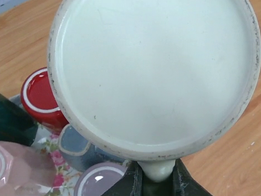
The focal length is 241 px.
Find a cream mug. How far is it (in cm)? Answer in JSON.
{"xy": [153, 70], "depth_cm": 10.7}
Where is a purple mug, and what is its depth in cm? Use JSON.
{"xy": [98, 184], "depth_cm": 30.7}
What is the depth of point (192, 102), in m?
0.107
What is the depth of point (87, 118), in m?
0.111
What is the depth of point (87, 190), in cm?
30.2
